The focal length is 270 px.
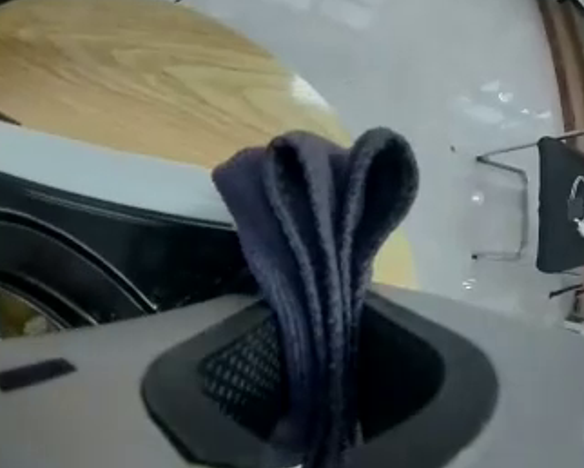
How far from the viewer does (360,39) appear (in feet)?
3.041

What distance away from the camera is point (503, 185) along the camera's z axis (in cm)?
119.6

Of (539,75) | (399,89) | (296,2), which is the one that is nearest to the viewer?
(296,2)

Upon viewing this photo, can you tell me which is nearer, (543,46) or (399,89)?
(399,89)

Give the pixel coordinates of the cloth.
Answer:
(318, 218)

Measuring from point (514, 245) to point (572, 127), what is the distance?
1.140 m

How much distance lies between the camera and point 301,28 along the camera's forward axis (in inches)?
34.26

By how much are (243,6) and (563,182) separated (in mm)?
1426

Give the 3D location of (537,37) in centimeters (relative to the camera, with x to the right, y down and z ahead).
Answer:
(192.6, -137.6, 121.7)

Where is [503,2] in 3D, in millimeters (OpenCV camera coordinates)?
(1518, -1532, 1103)

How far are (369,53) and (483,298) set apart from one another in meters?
1.326

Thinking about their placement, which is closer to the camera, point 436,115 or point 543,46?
point 436,115

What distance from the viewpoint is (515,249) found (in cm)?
126.7

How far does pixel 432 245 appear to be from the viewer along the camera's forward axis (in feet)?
3.671

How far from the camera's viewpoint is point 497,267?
1.241 metres

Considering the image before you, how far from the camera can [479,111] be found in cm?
111.6

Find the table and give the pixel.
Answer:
(102, 82)

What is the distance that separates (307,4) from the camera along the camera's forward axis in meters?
0.857

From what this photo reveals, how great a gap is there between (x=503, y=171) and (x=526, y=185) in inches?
9.79
